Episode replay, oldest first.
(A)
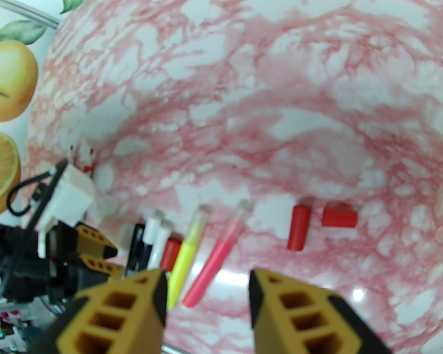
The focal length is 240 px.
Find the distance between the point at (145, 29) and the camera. Around 30.1 cm.
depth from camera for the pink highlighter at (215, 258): It's 21.9 cm away.
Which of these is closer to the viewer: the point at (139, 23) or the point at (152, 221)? It's the point at (152, 221).
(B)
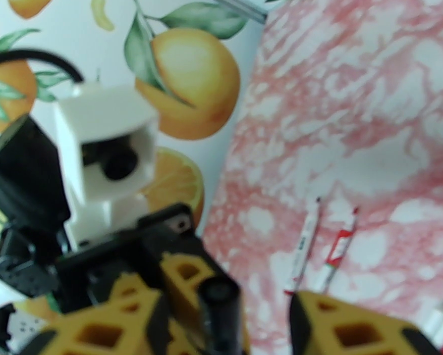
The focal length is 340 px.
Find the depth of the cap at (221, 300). 9.9 cm or so.
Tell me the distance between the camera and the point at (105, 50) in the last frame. I'd estimate 70.2 cm.
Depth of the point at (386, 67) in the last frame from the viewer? The camera is 36.4 cm from the point at (386, 67) in the last frame.
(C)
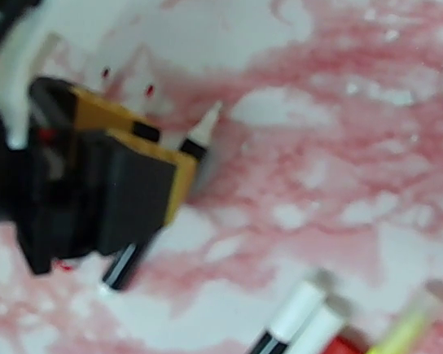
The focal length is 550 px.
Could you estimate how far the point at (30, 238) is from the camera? I'd estimate 23.8 cm.
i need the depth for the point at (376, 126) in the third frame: Estimated at 27.0 cm.
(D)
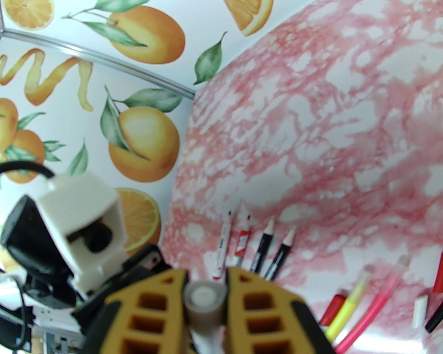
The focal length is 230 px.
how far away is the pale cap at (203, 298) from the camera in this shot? 7.1 cm.
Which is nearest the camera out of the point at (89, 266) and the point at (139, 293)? The point at (139, 293) is closer.
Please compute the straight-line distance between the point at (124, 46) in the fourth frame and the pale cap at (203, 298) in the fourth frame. That's roughly 80.8 cm.
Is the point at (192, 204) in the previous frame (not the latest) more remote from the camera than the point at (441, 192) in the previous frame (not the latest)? Yes.
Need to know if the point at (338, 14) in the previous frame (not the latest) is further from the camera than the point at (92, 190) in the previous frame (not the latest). Yes.
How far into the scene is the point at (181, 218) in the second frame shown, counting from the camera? The depth is 19.7 cm.
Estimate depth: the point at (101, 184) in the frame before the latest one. About 24.2 cm from the camera.
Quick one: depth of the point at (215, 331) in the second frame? I'd estimate 10.4 cm.
